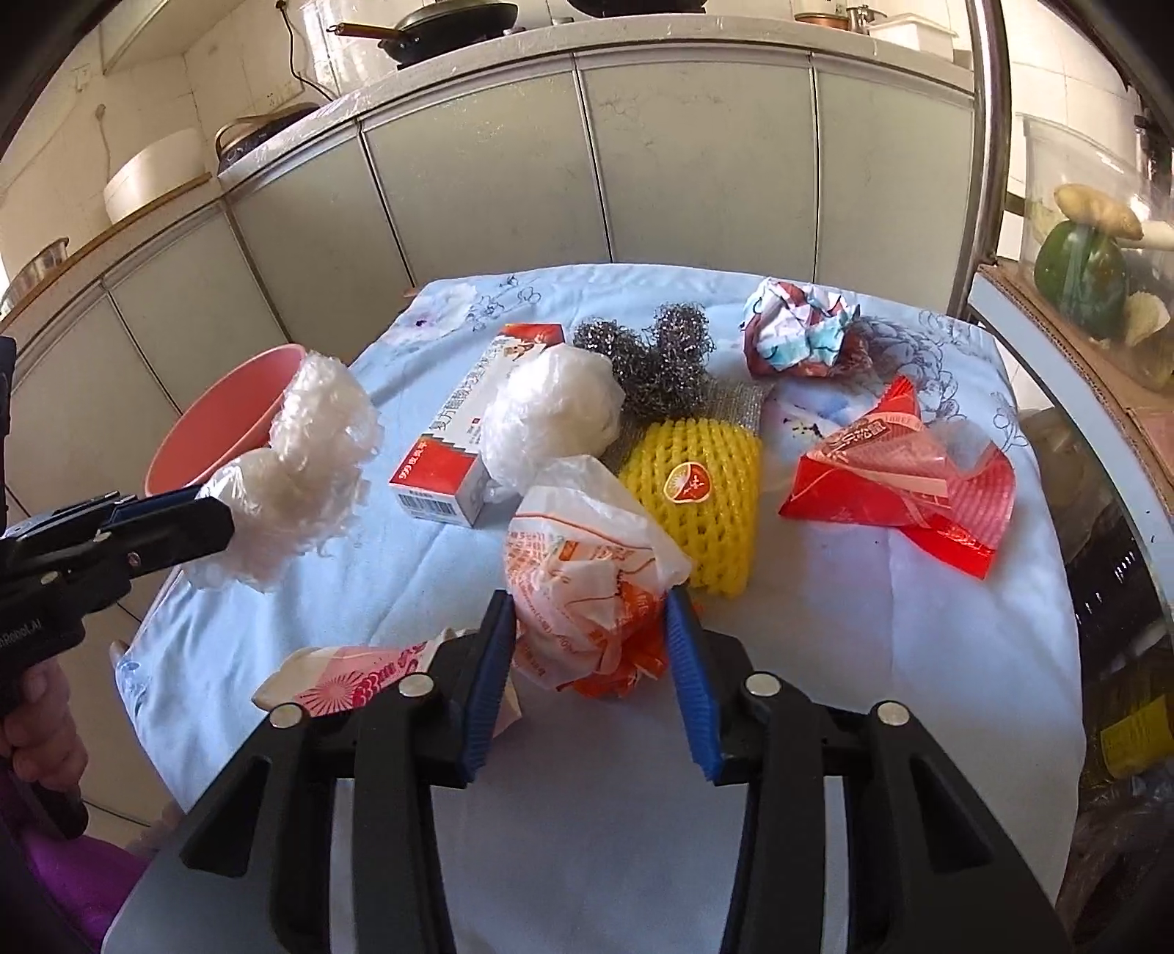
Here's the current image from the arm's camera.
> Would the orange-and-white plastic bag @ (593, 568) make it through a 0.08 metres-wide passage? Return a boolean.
True
